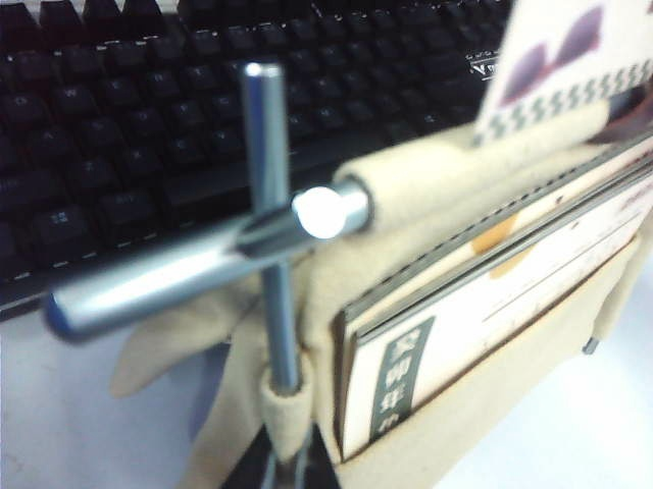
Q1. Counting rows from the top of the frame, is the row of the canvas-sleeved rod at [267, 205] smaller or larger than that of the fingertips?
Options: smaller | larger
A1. smaller

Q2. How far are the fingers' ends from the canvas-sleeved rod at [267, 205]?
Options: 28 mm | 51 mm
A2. 51 mm

